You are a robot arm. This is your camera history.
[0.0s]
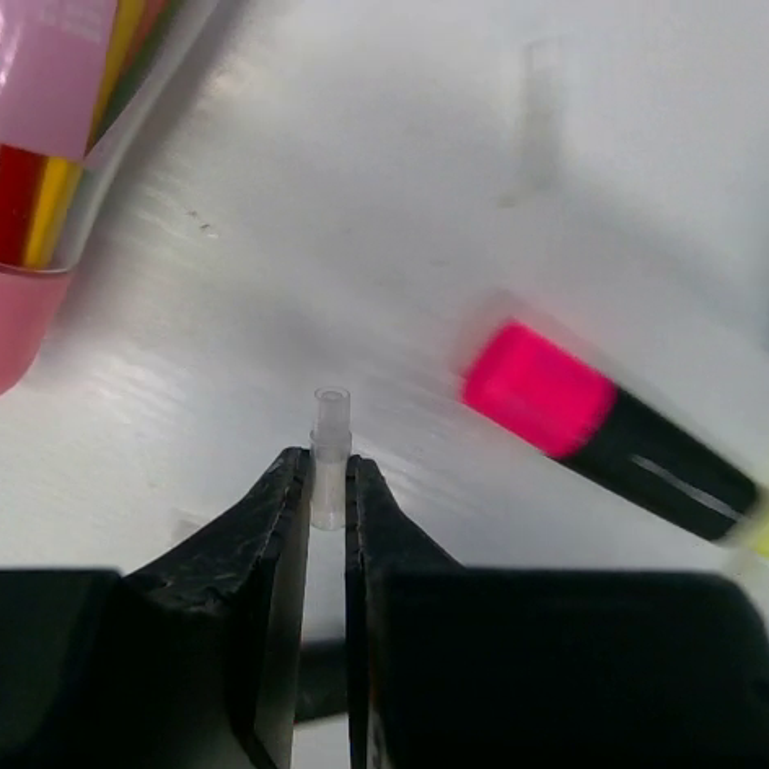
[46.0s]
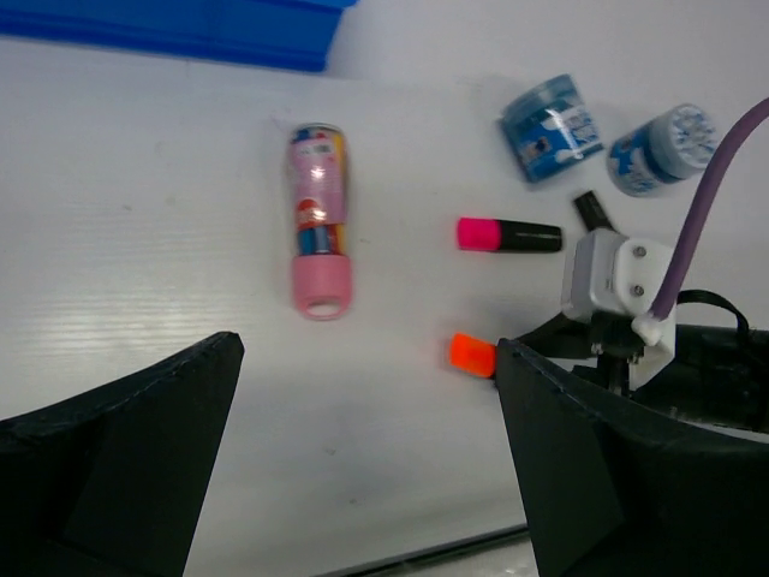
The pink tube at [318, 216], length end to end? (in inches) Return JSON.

{"value_in": 5.4}

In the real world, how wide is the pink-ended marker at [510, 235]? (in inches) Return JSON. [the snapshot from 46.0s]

{"value_in": 1.1}

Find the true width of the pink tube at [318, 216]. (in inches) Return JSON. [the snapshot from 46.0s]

{"value_in": 1.3}

